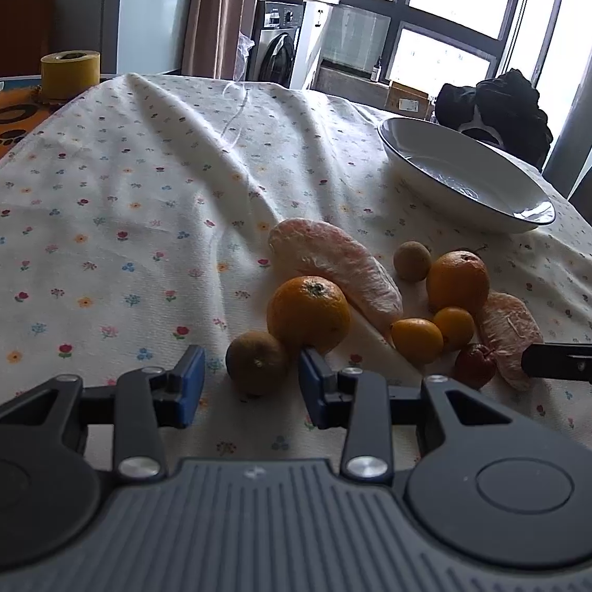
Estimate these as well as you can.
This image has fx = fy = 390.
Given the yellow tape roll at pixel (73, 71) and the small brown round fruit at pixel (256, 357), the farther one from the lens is the yellow tape roll.
